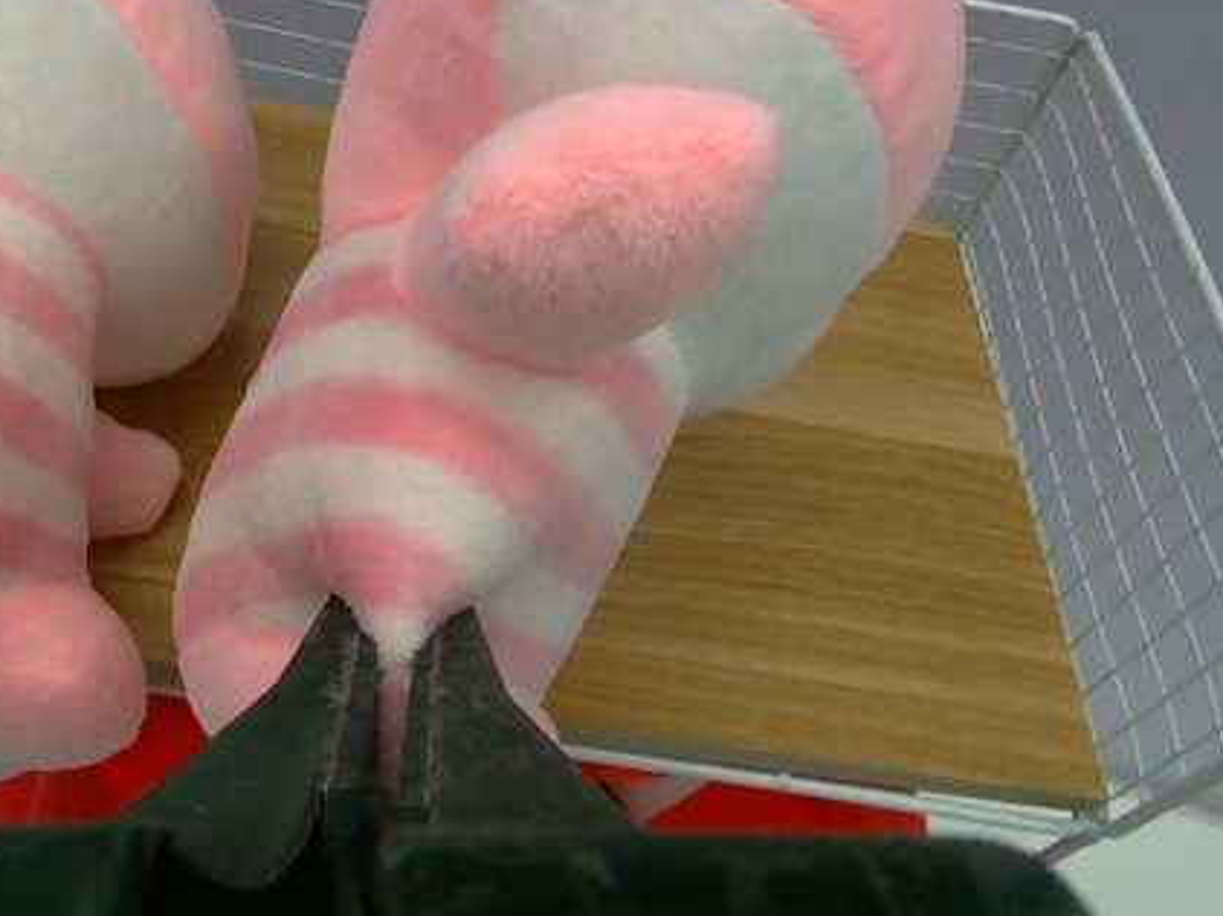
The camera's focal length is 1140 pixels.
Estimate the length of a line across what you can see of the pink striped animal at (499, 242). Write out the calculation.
Real span ≈ 7.7 cm
Edges: (325, 182), (810, 349)
Span in pixels = sqrt((810 - 325)^2 + (349 - 182)^2) = 513 px
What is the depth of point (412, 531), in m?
0.12
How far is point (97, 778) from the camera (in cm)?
29.1
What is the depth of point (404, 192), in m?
0.15
